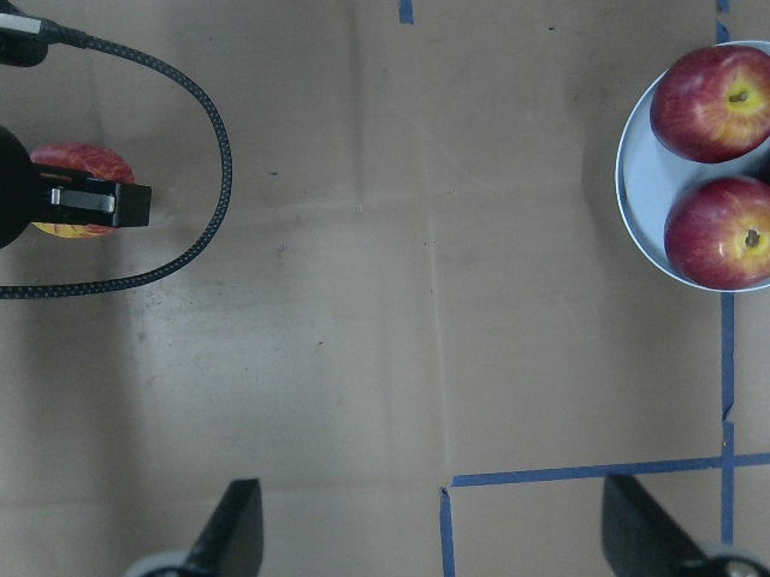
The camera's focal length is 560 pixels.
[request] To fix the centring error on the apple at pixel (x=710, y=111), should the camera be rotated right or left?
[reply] right
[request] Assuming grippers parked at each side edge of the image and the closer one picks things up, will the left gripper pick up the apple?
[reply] no
